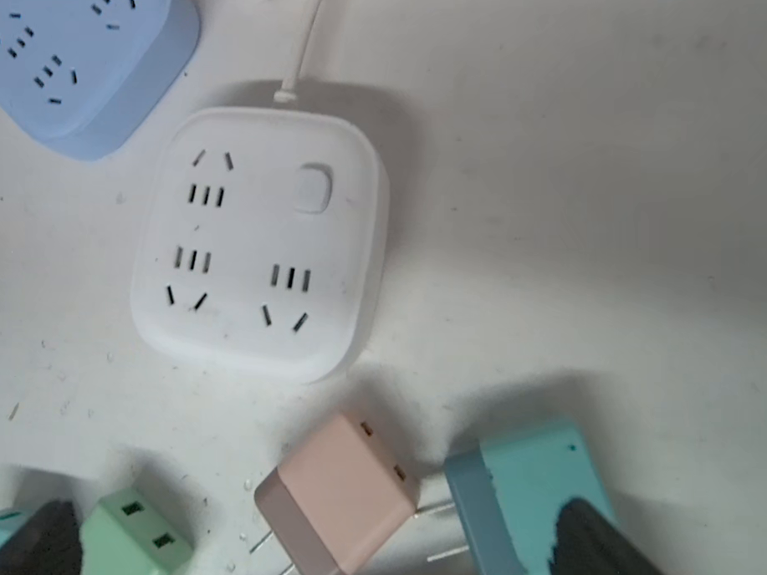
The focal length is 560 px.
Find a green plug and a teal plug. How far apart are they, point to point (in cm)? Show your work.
Green plug: pixel (130, 568), depth ≈ 20.9 cm
Teal plug: pixel (517, 504), depth ≈ 17.7 cm
Gap in the image plane ≈ 13.8 cm
Depth gap = 20.9 - 17.7 = 3.2 cm
Straight-line distance = √(gap in the image plane² + depth gap²) = √(13.8² + 3.2²) = 14.2 cm
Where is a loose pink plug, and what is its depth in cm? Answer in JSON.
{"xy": [337, 512], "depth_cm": 19.2}
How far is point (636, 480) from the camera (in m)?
0.192
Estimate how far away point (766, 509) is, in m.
0.181
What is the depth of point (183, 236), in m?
0.226
